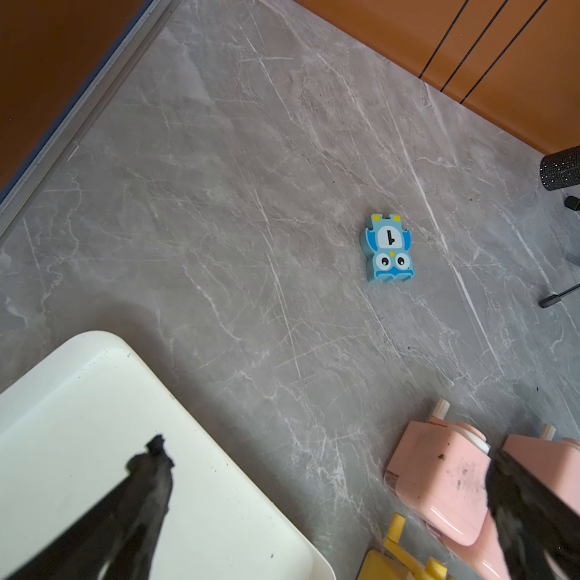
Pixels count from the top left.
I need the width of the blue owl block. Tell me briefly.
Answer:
The estimated width of the blue owl block is 5.4cm.
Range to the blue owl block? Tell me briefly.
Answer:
The blue owl block appears at a camera distance of 35.1cm.
